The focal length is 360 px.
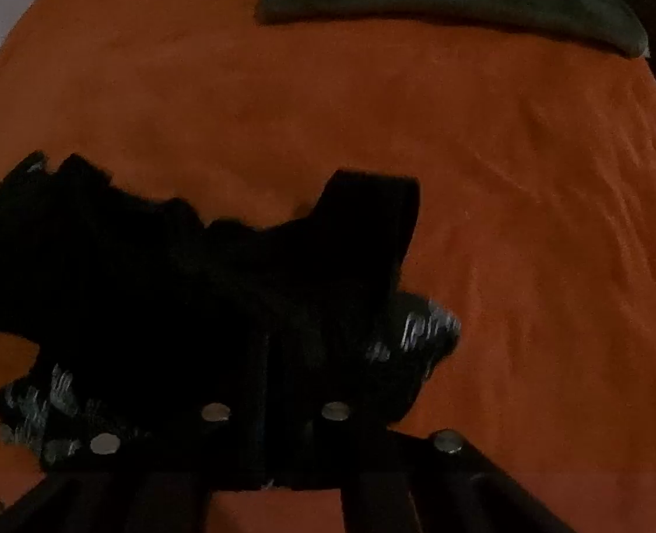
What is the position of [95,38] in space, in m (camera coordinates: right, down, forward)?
(-0.386, -0.392, 0.427)

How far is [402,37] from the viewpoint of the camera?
0.350 meters

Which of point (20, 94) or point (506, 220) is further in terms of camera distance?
point (20, 94)

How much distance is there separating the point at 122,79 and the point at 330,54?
0.931 feet

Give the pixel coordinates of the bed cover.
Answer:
(508,202)

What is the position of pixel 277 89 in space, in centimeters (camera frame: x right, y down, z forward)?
(-4.9, -18.4, 33.9)

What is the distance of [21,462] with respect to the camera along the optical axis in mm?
228

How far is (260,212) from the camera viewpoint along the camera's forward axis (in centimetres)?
29.5

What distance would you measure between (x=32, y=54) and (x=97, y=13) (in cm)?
17.9

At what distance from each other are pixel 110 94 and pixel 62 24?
40.2cm

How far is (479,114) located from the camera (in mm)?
312

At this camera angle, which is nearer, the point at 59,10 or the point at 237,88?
the point at 237,88

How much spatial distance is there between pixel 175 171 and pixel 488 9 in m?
0.422

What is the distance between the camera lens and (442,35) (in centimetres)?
34.7

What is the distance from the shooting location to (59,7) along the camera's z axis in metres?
0.513

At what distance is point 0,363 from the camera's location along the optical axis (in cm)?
26.6

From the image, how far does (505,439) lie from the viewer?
237 millimetres
